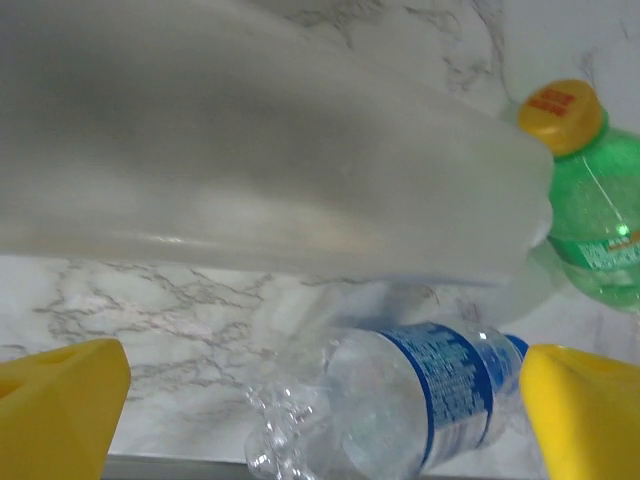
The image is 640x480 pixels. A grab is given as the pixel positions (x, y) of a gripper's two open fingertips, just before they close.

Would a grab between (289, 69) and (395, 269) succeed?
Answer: No

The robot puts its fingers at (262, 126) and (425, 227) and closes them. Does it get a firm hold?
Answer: No

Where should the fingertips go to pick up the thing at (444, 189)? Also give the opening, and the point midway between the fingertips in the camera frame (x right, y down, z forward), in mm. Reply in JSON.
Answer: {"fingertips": [[368, 295], [389, 68]], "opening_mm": 85, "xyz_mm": [22, -18, 146]}

